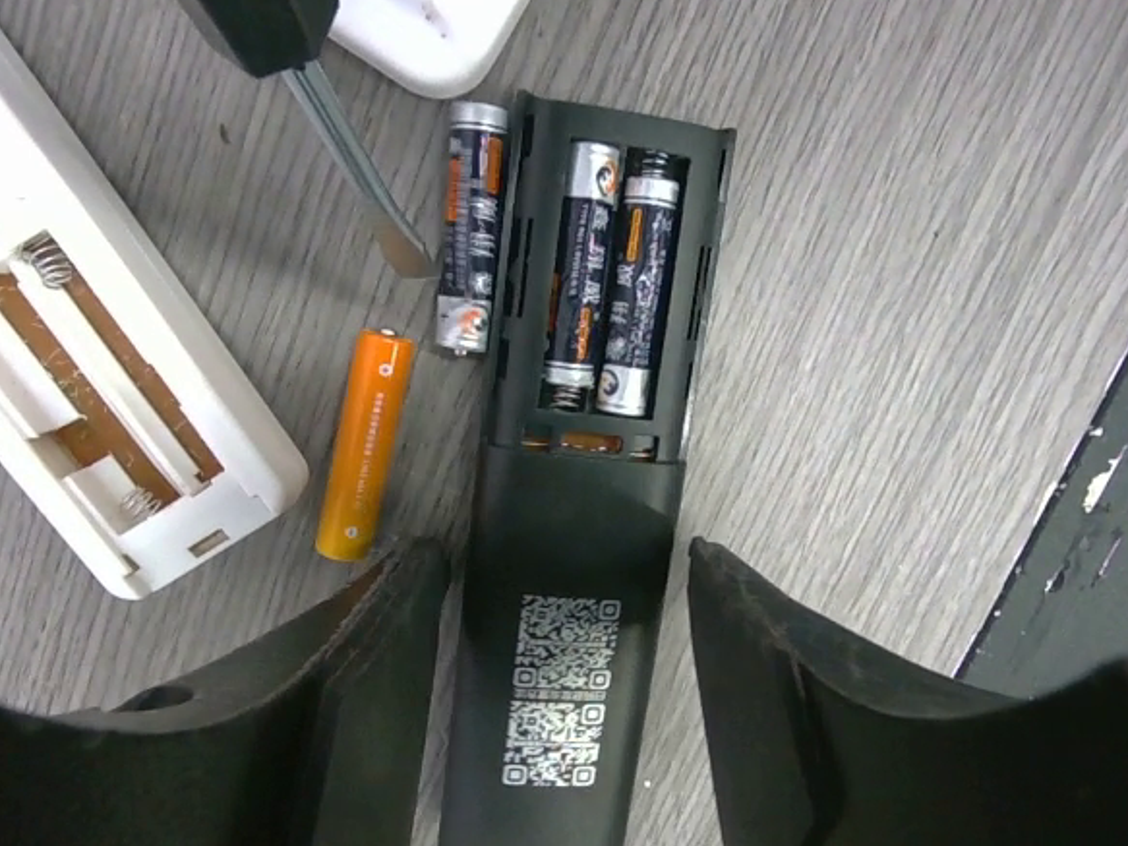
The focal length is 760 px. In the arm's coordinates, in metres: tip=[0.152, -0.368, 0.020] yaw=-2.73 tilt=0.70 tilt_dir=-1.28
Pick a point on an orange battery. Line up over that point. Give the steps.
Orange battery: pixel (362, 453)
Going straight down, the gripper lands at: (565, 555)
Gap right in the picture ≈ -0.038 m
Gap up in the picture ≈ 0.021 m
Picture right, in the arm's axes = (cos(yaw), sin(yaw)) = (cos(-2.73), sin(-2.73)) = (-0.916, -0.400)
Picture up, in the arm's axes = (-sin(yaw), cos(yaw)) = (0.400, -0.916)
Move = gap right × picture right + gap up × picture up = -0.038 × (-0.916, -0.400) + 0.021 × (0.400, -0.916) = (0.043, -0.004) m
Goal = tip + move = (0.152, -0.368) + (0.043, -0.004) = (0.195, -0.372) m
Distance to move = √(0.043² + (-0.004)²) = 0.043 m
Lined up already (within 0.02 m)? 0.043 ≥ 0.02, so no
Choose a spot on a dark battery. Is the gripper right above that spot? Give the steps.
Dark battery: pixel (651, 192)
Going straight down, the gripper lands at: (565, 555)
Gap right in the picture ≈ 0.015 m
Gap up in the picture ≈ 0.068 m
Picture right, in the arm's axes = (cos(yaw), sin(yaw)) = (cos(-2.73), sin(-2.73)) = (-0.916, -0.400)
Picture up, in the arm's axes = (-sin(yaw), cos(yaw)) = (0.400, -0.916)
Move = gap right × picture right + gap up × picture up = 0.015 × (-0.916, -0.400) + 0.068 × (0.400, -0.916) = (0.013, -0.068) m
Goal = tip + move = (0.152, -0.368) + (0.013, -0.068) = (0.165, -0.436) m
Distance to move = √(0.013² + (-0.068)²) = 0.069 m
Lined up (within 0.02 m)? 0.069 ≥ 0.02, so no
